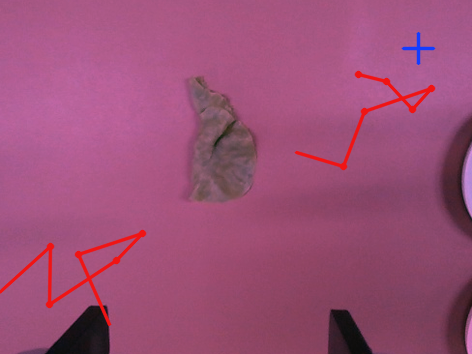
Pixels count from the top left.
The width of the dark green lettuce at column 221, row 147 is 0.068 metres.
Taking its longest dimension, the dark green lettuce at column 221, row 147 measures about 0.125 metres.
